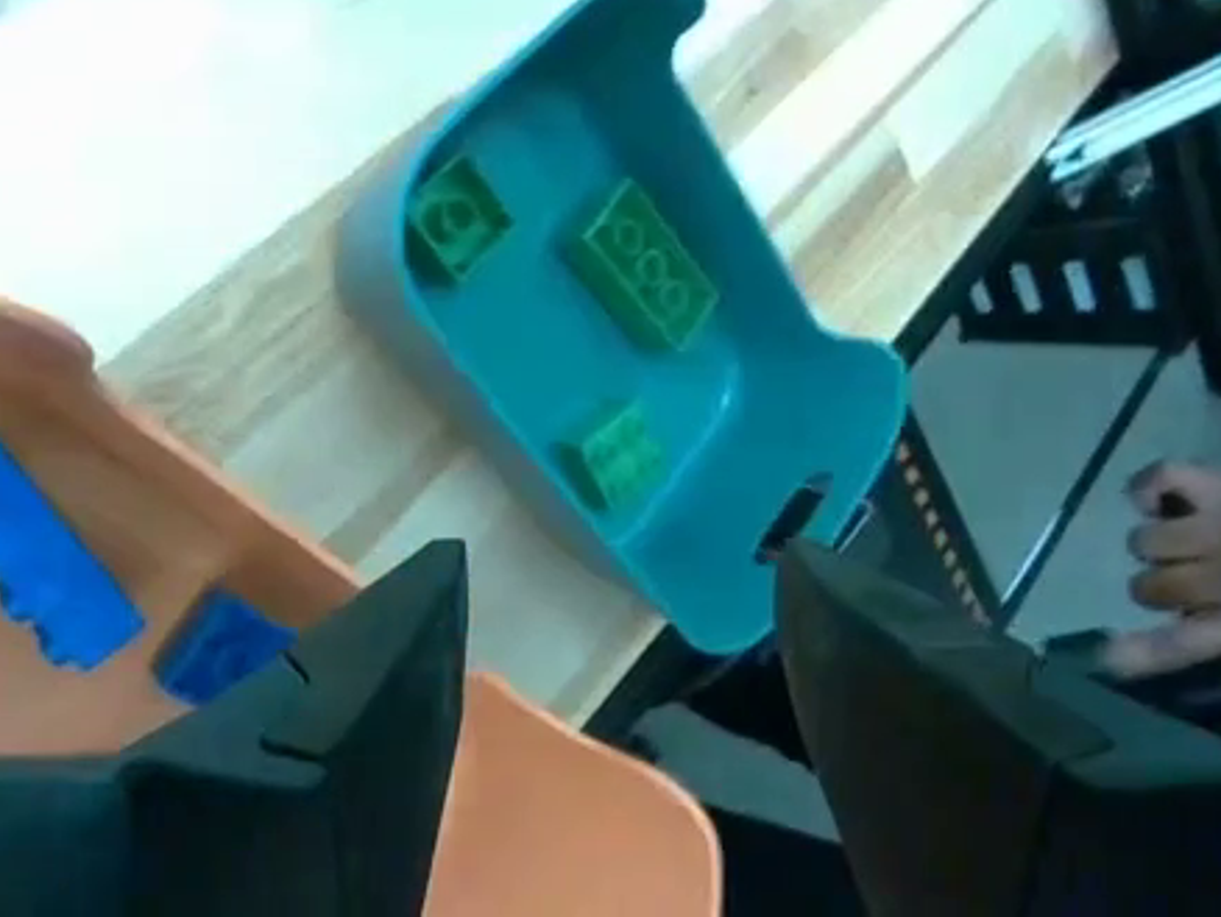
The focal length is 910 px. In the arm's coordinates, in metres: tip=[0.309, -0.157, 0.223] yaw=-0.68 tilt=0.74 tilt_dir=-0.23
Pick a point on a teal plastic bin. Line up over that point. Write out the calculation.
Teal plastic bin: pixel (815, 416)
Spot straight below the gripper: (219, 487)
Gap right in the image ≈ 0.251 m
Gap up in the image ≈ 0.010 m
Image right, in the arm's axes = (cos(yaw), sin(yaw)) = (cos(-0.68), sin(-0.68)) = (0.778, -0.629)
Image up, in the arm's axes = (-sin(yaw), cos(yaw)) = (0.629, 0.778)
Move = gap right × image right + gap up × image up = 0.251 × (0.778, -0.629) + 0.010 × (0.629, 0.778) = (0.202, -0.150) m
New position = tip + move = (0.309, -0.157) + (0.202, -0.150) = (0.511, -0.307) m
Distance to move = √(0.202² + (-0.150)²) = 0.252 m
Lined up to begin with (within 0.02 m)? 0.252 ≥ 0.02, so no
